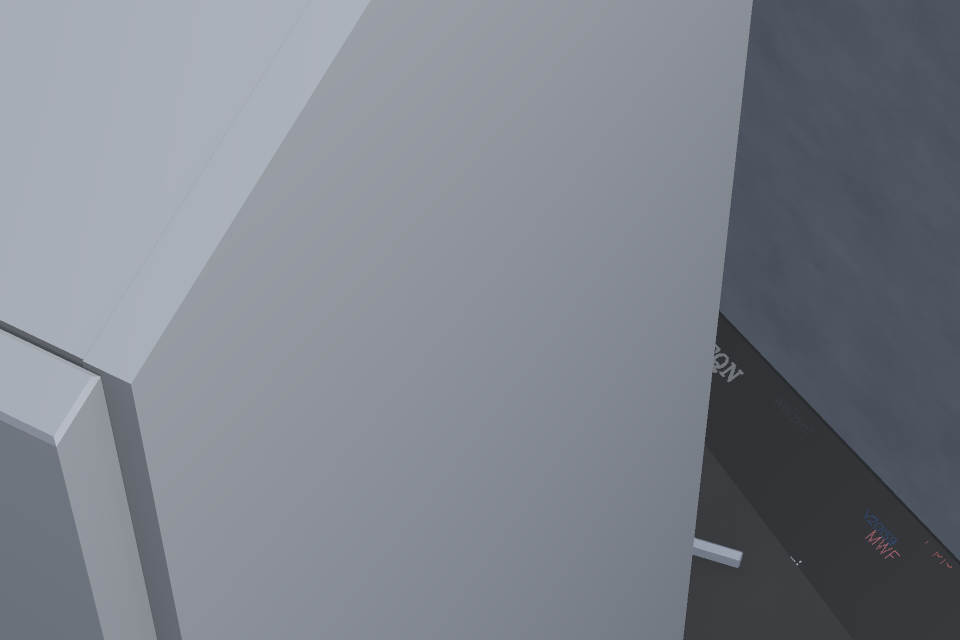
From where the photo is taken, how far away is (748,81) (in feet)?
6.715

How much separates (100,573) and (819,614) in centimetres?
75.7

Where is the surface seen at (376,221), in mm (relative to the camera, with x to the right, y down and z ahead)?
(-19, -18, 704)

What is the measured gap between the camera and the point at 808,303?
7.113 ft

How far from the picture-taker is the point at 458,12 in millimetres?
694

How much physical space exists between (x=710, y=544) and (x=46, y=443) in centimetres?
80.5

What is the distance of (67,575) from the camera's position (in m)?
0.655

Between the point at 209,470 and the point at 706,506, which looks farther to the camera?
the point at 706,506

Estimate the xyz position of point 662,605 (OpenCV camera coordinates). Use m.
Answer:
(0.060, 0.093, 1.240)

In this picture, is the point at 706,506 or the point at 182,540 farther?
the point at 706,506

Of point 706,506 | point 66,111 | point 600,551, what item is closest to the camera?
point 66,111

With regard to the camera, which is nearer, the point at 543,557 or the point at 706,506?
the point at 543,557

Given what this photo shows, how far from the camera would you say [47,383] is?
60.7cm

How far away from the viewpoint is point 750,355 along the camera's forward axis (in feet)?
4.706

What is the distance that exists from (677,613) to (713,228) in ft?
0.908

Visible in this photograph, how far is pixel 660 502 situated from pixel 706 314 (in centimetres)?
8.8

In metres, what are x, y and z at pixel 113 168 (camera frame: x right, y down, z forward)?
(-0.060, -0.025, 0.625)

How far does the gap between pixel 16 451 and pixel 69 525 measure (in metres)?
0.023

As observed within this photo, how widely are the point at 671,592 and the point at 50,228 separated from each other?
0.648 metres

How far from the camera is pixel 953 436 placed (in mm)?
2111

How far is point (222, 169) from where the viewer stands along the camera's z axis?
2.049 feet

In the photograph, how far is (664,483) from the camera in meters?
1.138

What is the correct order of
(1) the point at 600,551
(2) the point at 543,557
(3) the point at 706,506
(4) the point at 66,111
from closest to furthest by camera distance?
1. (4) the point at 66,111
2. (2) the point at 543,557
3. (1) the point at 600,551
4. (3) the point at 706,506
